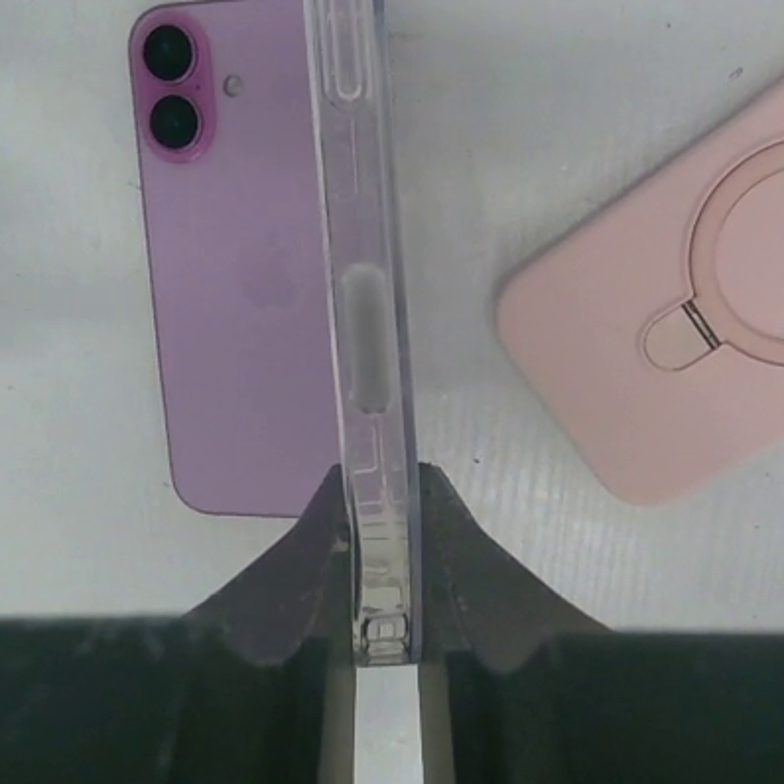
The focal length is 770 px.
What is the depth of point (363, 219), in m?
0.104
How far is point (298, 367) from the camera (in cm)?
22.3
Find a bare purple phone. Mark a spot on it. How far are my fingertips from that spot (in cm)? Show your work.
Where the fingertips would meet: pixel (389, 483), depth ~ 14.9 cm
Bare purple phone: pixel (233, 225), depth ~ 21.6 cm
Ahead = object depth - fingertip depth = 21.6 - 14.9 = 6.7 cm
Right of the fingertips ~ -4.4 cm
Down from the fingertips ~ -6.5 cm
Straight-line distance = sqrt(ahead**2 + right**2 + down**2) = sqrt(6.7**2 + (-4.4)**2 + (-6.5)**2) = 10.3 cm
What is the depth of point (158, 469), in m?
0.244
